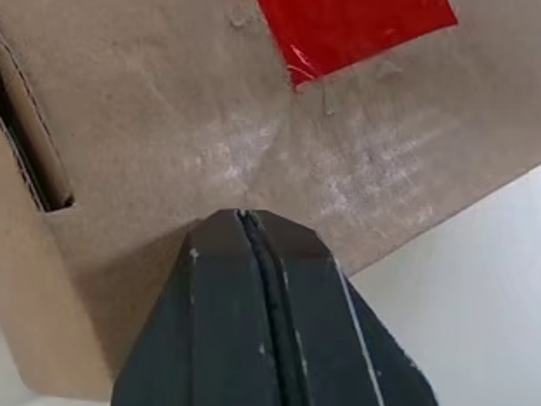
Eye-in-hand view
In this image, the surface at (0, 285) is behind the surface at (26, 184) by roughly 2.9 centimeters.
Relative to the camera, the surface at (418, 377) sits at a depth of 6.6 centimeters.
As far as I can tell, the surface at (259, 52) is 11.1 centimeters from the camera.
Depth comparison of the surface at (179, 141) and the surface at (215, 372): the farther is the surface at (179, 141).
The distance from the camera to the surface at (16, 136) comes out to 9.2 centimeters.
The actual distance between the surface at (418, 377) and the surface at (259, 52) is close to 6.2 centimeters.
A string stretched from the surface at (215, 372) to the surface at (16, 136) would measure 4.9 centimeters.
